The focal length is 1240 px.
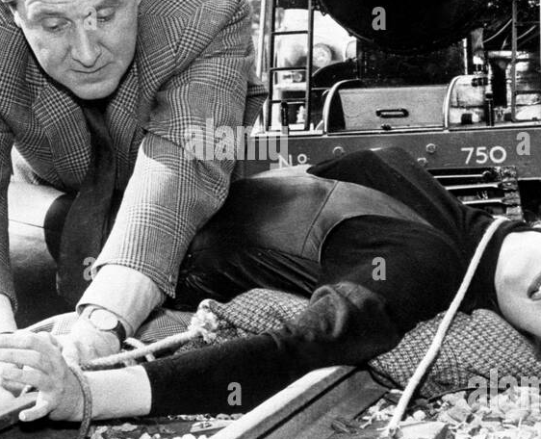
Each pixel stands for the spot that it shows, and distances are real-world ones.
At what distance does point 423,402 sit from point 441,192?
0.56m

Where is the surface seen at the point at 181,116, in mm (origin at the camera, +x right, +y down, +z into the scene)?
(-212, -246, 2935)

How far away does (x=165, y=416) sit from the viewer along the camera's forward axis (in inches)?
105

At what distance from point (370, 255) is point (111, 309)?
60 centimetres

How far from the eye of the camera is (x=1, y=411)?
2394mm

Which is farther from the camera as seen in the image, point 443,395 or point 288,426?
point 443,395

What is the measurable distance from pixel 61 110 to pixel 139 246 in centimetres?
51

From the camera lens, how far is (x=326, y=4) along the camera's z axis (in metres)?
6.47

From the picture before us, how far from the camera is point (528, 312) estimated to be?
280 centimetres

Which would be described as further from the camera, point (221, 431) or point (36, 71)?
point (36, 71)

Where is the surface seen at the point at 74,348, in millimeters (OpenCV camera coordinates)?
(-400, 262, 2522)

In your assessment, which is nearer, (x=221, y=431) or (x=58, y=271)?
(x=221, y=431)

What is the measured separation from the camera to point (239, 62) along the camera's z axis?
310 cm

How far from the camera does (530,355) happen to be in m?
2.92

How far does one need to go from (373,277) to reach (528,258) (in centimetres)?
35

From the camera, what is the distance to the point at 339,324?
8.86 ft

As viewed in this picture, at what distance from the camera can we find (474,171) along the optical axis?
18.7ft

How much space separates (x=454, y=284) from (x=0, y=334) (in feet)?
3.56

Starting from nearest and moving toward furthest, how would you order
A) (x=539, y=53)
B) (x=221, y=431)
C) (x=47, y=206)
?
(x=221, y=431)
(x=47, y=206)
(x=539, y=53)

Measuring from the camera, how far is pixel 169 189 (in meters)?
2.84

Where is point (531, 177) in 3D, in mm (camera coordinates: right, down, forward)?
(1149, -185, 5477)

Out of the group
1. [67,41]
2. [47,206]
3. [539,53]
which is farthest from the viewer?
[539,53]

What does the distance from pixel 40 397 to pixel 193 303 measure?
899 millimetres
